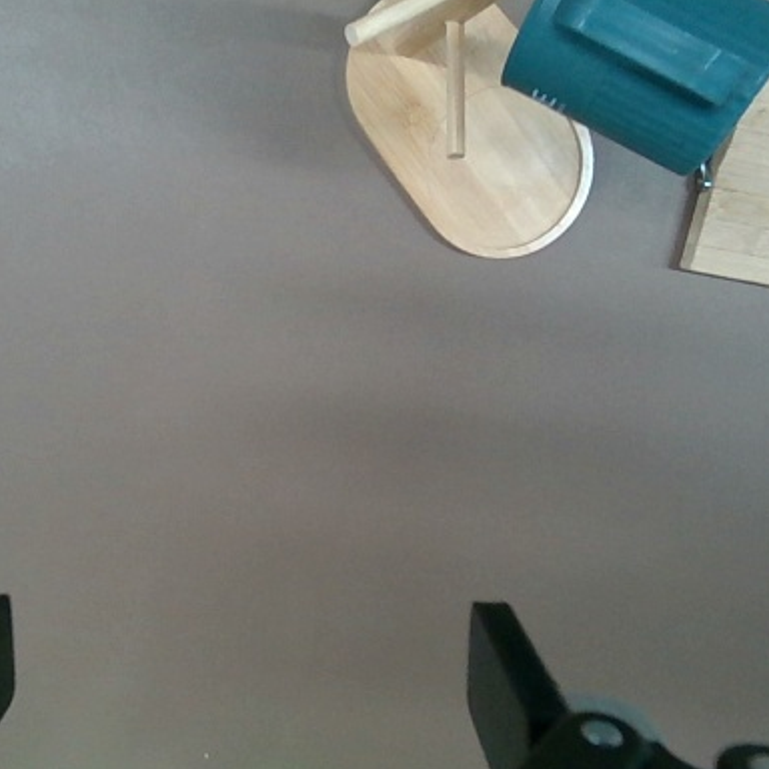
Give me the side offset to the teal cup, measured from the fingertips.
right by 14.6 cm

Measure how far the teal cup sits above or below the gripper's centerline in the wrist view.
up by 16.9 cm

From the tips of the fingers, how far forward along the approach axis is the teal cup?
15.0 cm

